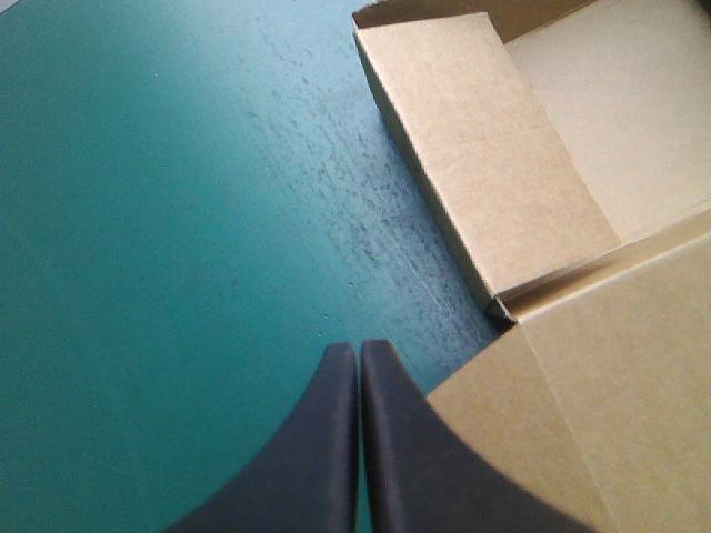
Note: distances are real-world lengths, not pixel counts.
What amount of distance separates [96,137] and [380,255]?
10.66 inches

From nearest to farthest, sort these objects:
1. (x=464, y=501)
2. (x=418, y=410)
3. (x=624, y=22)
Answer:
(x=464, y=501) < (x=418, y=410) < (x=624, y=22)

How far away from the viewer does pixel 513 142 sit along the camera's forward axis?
1.066 ft

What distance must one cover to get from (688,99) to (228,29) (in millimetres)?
360

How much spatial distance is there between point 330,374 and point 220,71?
1.370ft

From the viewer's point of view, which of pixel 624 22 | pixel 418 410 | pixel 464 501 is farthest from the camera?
pixel 624 22

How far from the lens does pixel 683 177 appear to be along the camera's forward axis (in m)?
0.371

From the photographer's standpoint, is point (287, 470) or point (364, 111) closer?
point (287, 470)

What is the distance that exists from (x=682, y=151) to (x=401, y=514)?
394 mm

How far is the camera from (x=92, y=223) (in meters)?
0.456

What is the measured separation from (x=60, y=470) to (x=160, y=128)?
0.276m

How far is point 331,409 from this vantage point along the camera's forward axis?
0.088 m

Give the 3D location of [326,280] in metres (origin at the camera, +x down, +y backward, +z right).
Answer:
(0.031, -0.406, -0.019)

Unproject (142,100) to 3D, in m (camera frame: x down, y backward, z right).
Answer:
(-0.120, -0.476, -0.179)

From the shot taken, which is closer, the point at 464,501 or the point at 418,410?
the point at 464,501

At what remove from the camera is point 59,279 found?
0.450 meters

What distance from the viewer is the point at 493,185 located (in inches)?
12.16

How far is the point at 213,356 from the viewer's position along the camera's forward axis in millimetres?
410

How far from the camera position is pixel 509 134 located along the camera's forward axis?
326 millimetres

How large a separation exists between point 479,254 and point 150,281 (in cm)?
26.8

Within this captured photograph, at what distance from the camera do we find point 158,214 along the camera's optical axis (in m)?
0.446

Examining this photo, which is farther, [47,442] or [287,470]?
[47,442]

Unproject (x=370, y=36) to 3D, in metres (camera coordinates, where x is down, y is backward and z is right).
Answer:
(-0.119, -0.323, 0.011)
